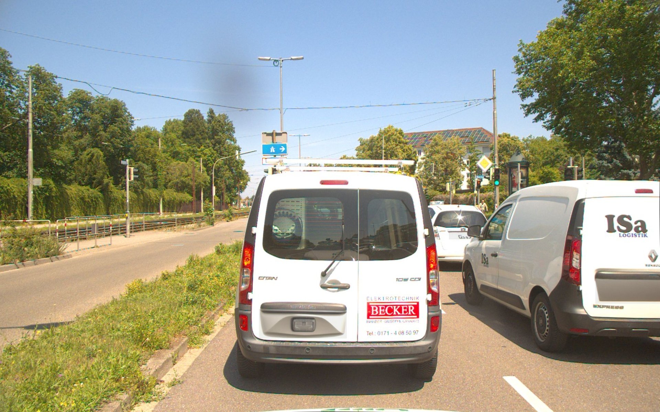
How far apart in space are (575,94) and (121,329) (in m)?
38.4

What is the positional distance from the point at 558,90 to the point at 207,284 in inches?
1538

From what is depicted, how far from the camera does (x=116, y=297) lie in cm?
850

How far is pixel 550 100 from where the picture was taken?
41.1 meters

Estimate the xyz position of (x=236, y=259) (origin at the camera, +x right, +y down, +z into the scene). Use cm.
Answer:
(-227, 124, 1279)

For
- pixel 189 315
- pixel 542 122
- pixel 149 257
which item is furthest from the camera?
pixel 542 122

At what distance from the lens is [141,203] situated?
69072mm

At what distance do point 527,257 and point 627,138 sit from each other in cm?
4192

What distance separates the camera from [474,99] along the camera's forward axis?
39.6 m

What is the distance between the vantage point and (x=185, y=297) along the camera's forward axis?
23.2 ft

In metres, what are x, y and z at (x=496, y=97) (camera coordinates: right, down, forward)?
(11.78, -7.36, 40.67)

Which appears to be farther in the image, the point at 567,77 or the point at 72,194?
the point at 72,194

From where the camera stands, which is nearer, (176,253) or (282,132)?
(176,253)

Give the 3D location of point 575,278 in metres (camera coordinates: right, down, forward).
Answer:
(2.38, 0.71, 5.50)

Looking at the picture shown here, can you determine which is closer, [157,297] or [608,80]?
[157,297]

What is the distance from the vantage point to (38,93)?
41.6 metres

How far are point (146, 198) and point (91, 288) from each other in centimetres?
6421

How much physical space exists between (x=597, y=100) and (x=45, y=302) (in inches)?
1717

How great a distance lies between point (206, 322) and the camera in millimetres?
6588

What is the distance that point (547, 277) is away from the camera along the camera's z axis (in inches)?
235

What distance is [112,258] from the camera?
54.9ft

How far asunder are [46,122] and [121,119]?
972 inches

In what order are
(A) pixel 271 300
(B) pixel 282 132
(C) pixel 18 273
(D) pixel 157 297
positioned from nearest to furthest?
1. (A) pixel 271 300
2. (D) pixel 157 297
3. (C) pixel 18 273
4. (B) pixel 282 132
